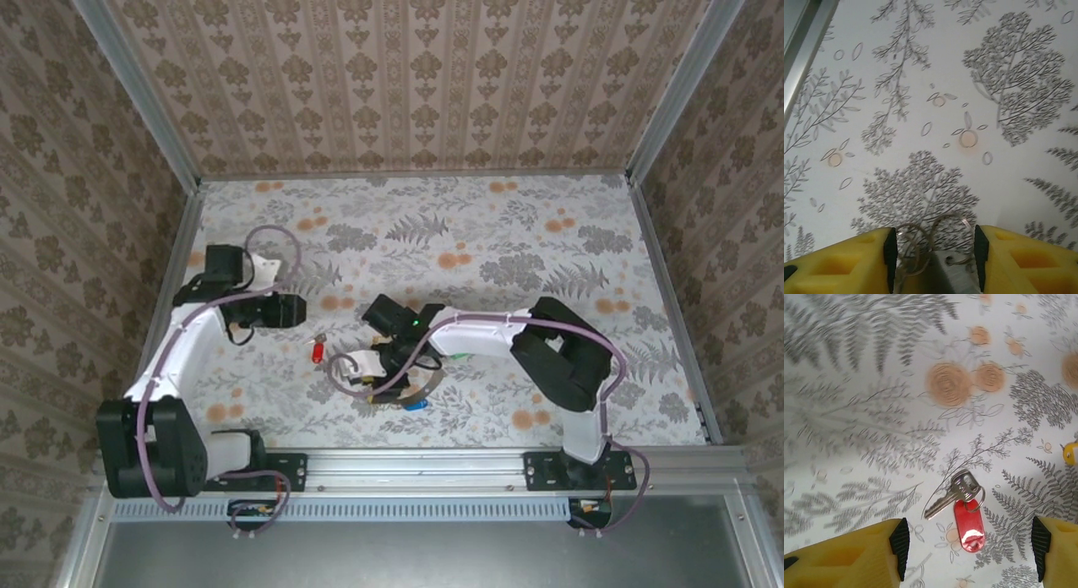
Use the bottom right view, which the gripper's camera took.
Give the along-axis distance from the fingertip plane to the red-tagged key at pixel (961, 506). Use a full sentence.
Along the gripper's pointing direction, the red-tagged key at pixel (961, 506) lies ahead of the fingertips by 90 millimetres.

